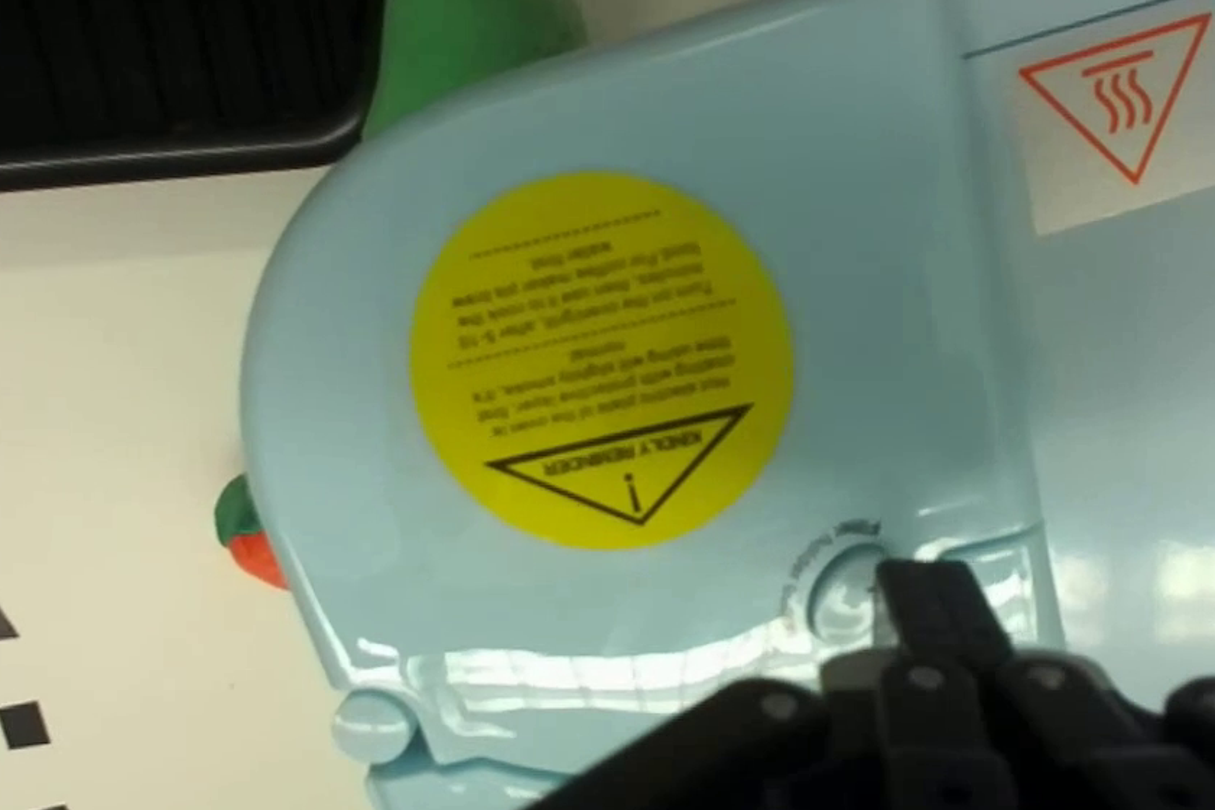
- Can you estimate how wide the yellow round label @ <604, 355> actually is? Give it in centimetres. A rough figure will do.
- 7 centimetres
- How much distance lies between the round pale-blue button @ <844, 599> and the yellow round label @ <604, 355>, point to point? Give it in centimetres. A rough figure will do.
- 6 centimetres
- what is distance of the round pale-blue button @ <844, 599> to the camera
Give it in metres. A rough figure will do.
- 0.19 metres
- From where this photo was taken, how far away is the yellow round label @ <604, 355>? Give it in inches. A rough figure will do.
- 7 inches
